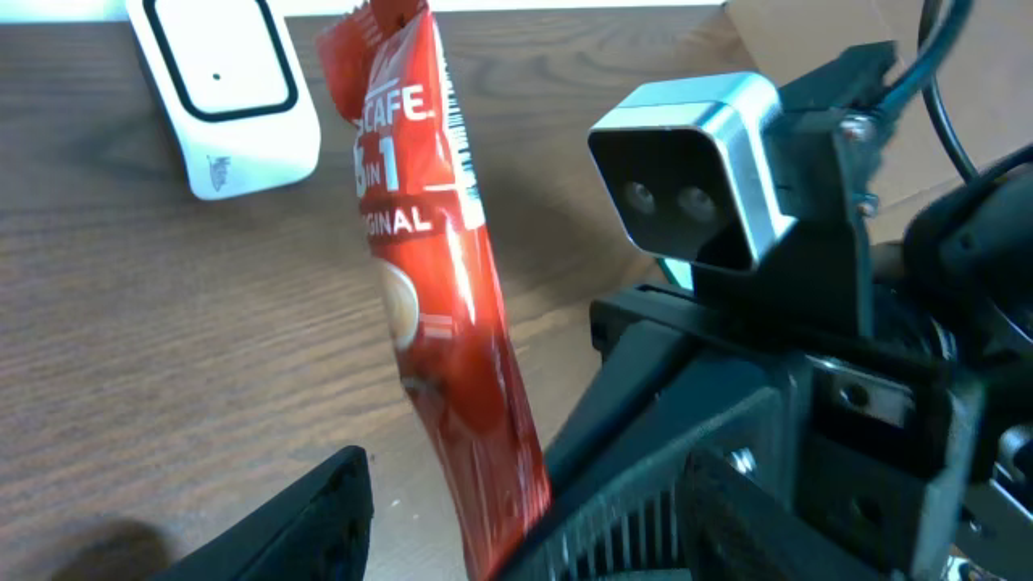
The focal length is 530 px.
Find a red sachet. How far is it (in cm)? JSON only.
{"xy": [389, 83], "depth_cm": 7.9}
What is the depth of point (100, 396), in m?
0.308
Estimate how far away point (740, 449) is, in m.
0.121
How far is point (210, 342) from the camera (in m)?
0.345
